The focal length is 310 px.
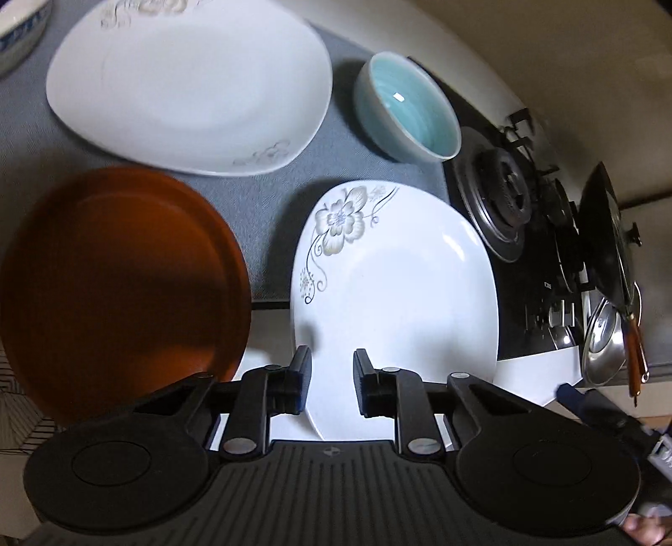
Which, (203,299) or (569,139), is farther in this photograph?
(569,139)

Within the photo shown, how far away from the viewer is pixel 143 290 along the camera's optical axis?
0.472ft

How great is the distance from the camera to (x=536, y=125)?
549 mm

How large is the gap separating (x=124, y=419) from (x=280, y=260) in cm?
14.6

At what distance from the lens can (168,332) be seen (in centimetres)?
14.8

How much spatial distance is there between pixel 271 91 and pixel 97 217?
5.89 inches

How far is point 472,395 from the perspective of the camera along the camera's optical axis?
3.22 inches

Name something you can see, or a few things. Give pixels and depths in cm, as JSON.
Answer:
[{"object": "white bench", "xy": [537, 369], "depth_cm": 43.2}, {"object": "teal bowl", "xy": [412, 108], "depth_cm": 29.4}, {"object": "big white plate", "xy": [189, 84], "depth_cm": 16.8}, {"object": "orange plate", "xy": [116, 286], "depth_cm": 13.5}, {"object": "flowered plate", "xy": [399, 286], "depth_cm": 24.9}, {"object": "black gas hob", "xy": [504, 200], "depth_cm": 34.7}]

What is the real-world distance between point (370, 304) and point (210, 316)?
0.115 metres

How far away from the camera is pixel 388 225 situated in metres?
0.239

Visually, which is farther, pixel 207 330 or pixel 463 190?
pixel 463 190

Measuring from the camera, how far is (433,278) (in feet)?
0.889

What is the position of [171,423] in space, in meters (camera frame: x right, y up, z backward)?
(-0.040, -0.035, -0.064)

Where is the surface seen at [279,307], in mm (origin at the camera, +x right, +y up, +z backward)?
(-33, -16, -192)

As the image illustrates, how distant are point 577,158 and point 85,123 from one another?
40.05 inches

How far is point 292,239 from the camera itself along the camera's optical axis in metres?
0.204

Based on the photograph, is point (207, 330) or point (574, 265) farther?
point (574, 265)

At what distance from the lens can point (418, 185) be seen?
291mm
